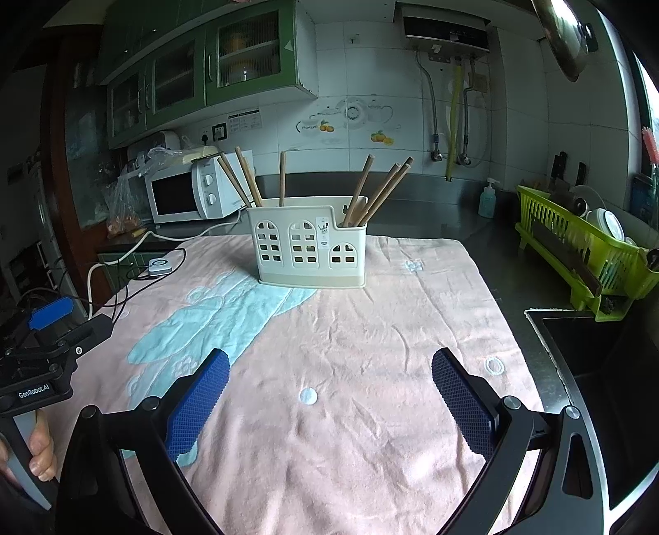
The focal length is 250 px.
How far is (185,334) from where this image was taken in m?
0.339

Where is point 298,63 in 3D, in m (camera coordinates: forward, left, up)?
(0.612, 0.101, 0.722)

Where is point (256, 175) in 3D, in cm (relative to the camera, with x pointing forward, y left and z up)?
(113.9, 35.4, 51.3)

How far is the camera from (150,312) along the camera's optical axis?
38.5 cm

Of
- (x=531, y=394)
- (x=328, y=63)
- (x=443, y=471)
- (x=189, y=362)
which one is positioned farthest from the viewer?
(x=328, y=63)

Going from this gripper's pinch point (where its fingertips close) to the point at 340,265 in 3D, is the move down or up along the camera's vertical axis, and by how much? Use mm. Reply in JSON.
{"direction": "up", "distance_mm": 60}

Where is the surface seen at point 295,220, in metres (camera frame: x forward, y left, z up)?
(0.380, 0.051, 0.091)

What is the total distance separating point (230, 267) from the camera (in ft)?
1.715

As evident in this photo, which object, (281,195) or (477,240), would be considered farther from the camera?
(477,240)

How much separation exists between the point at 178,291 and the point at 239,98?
0.744 m

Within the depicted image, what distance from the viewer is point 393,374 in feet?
0.884

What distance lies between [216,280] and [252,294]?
0.359 feet

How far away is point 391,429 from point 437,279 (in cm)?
30.5

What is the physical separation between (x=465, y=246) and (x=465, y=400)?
2.102ft

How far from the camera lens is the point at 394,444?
196 mm

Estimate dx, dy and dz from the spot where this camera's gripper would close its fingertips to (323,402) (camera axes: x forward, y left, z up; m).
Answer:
(0.116, 0.006, -0.092)

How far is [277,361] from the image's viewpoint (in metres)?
0.297

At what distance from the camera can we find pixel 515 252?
22.64 inches

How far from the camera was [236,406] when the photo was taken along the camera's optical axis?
239 mm

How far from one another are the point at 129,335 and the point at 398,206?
97.4cm

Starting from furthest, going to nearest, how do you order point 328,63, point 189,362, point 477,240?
point 328,63
point 477,240
point 189,362

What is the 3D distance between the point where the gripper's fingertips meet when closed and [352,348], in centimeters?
19.1

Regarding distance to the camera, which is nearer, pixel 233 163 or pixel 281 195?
pixel 281 195

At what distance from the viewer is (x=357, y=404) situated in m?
0.240

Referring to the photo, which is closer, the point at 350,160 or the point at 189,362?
the point at 189,362

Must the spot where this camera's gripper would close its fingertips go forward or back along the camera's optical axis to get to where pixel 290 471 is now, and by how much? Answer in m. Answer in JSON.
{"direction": "forward", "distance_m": 0.049}

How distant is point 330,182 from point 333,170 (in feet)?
0.185
